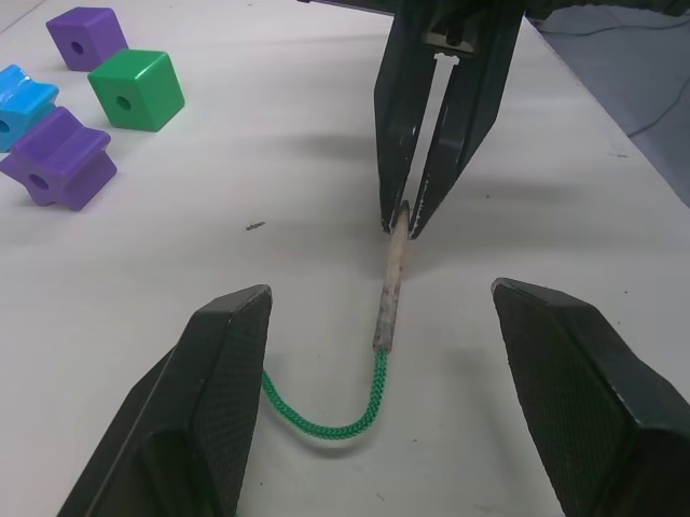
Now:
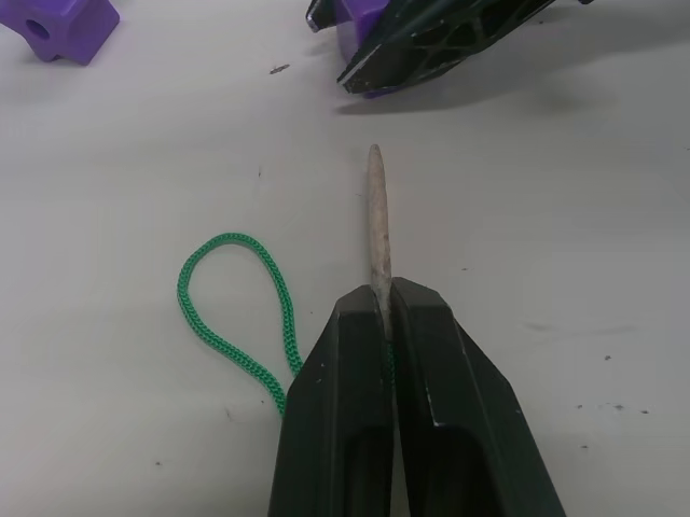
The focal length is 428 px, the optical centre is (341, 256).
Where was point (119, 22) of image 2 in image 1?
[116, 173]
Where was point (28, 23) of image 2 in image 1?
[31, 176]
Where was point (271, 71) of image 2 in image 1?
[247, 227]
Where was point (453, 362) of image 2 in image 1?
on the gripper
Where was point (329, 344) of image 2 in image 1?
on the gripper
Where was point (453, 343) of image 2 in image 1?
on the gripper
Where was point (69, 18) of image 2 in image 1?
[70, 175]
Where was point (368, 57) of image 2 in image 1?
moved
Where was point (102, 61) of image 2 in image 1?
[94, 208]
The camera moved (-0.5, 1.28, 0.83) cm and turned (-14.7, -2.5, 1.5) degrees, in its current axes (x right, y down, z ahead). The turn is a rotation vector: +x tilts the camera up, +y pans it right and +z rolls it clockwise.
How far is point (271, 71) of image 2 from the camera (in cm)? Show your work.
Match in image 1: (247, 227)
Lens distortion: small
Corrected for the turn = (247, 227) rotated by (14.7, 2.5, -1.5) degrees = (260, 115)
Parallax in y = 115 - 71 = 44 px
Pixels from centre = 115 - 256 = -141 px
Depth = (focal length * move down - pixels from centre * move ahead) / parallax = (428 * 1.28 - (-141) * 0.83) / 44 = (547.84 - (-117.03)) / 44 = 664.87 / 44 = 15.1 cm
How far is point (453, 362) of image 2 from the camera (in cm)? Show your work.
Match in image 1: it moves with the camera, so can't triangulate
Depth by eye: about 6.6 cm
